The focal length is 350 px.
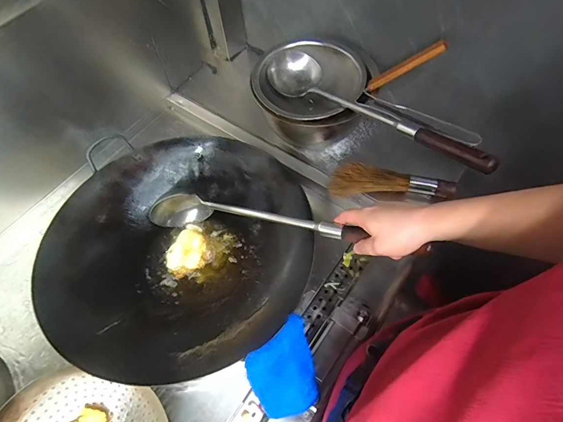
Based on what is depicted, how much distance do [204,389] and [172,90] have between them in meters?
0.805

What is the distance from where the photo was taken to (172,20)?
1011mm

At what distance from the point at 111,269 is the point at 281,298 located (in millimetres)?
361

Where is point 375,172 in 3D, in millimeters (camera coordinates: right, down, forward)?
(218, -88, 813)

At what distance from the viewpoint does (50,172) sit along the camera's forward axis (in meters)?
1.176

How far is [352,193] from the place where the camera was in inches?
32.48

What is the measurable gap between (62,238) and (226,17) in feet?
2.600

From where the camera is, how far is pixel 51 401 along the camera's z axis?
62.1 centimetres

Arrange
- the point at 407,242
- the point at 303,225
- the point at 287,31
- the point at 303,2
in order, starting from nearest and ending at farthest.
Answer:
the point at 407,242
the point at 303,225
the point at 303,2
the point at 287,31

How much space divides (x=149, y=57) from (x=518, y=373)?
44.74 inches

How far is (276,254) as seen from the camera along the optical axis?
0.718 meters

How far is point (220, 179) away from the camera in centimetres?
80.6

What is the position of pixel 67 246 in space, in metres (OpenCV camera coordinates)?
(-0.406, 0.068, 0.667)

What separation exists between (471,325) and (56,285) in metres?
0.641

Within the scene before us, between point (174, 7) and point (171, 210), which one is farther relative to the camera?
point (174, 7)

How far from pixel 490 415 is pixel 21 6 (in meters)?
0.933

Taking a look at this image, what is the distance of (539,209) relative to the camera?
0.400m

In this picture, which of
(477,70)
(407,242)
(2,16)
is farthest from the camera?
(477,70)

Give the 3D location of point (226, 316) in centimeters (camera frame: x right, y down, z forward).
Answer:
(-10.5, 19.9, 66.3)

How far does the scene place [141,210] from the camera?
0.780 meters

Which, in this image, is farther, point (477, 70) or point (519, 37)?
point (477, 70)

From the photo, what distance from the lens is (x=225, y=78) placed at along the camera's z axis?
1083 millimetres

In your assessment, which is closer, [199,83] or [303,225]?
[303,225]
